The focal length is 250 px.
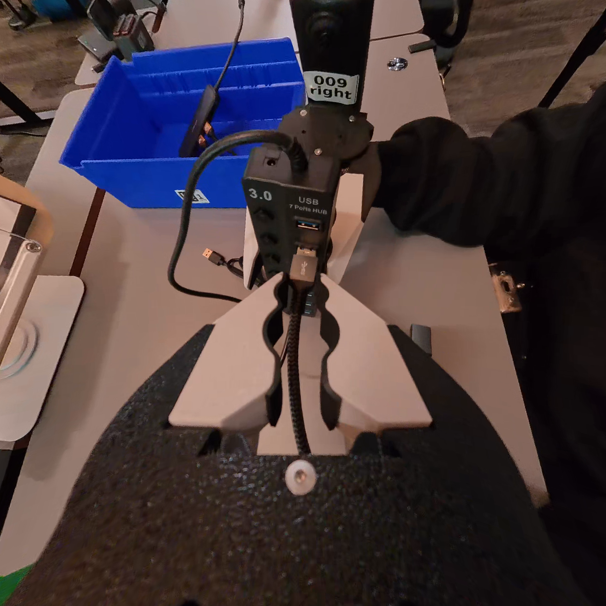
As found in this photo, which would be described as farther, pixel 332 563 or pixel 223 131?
pixel 223 131

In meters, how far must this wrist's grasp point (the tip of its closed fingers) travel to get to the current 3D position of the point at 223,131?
0.44

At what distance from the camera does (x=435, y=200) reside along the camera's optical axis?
0.29 m

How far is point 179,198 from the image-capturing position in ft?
1.25

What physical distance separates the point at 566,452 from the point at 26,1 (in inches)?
179.43

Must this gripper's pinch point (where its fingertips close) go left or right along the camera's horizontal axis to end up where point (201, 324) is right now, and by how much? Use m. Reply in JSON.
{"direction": "left", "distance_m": 0.136}

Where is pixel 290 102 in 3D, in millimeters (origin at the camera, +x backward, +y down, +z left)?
(-415, -328, 21)

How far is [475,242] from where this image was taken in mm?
318

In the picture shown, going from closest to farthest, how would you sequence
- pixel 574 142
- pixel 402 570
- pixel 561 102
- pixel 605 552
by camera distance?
pixel 402 570 → pixel 605 552 → pixel 574 142 → pixel 561 102

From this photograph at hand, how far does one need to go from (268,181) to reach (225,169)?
232 millimetres

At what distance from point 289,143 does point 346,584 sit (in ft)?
0.42

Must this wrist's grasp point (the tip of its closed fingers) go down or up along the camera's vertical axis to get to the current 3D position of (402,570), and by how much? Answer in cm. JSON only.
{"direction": "down", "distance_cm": 5.6}

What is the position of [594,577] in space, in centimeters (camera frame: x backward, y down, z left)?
(-19.4, 21.0, -22.3)

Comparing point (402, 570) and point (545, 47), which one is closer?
point (402, 570)

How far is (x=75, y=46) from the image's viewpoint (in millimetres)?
2030

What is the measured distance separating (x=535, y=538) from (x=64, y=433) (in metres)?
0.45

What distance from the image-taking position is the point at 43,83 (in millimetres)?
1920

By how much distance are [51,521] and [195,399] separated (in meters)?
0.40

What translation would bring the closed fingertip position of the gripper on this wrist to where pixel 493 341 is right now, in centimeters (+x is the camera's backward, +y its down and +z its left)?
(-13.4, 5.8, -21.5)

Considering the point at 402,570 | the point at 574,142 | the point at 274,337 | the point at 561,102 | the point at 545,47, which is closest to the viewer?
the point at 402,570

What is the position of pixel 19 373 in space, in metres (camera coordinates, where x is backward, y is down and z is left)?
(-0.349, 0.097, 0.389)

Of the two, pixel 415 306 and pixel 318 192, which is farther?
pixel 415 306

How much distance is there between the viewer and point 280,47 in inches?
13.98

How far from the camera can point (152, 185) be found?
35.5cm

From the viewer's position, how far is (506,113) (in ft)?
4.28

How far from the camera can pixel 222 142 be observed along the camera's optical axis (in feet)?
0.36

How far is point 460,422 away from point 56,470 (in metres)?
0.45
